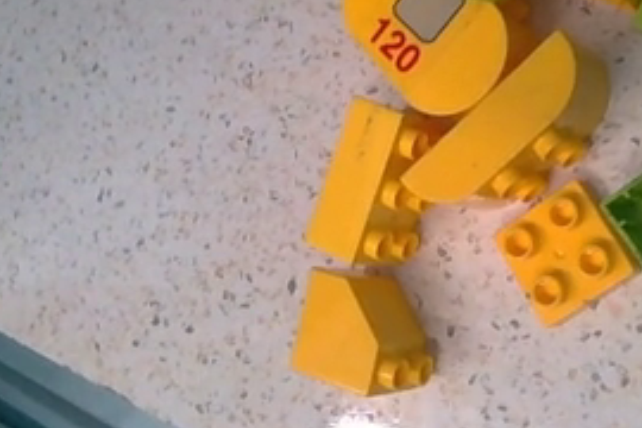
<question>Seen from the wrist camera, is moving the small orange square toward the orange wedge a move to the right or to the left?
1. right
2. left</question>
<answer>2</answer>
<question>Toward the small orange square in the image: is the orange wedge moved up or down?
1. up
2. down</question>
<answer>1</answer>
<question>In terms of width, is the small orange square larger than 0.05 m?
1. No
2. Yes</question>
<answer>1</answer>
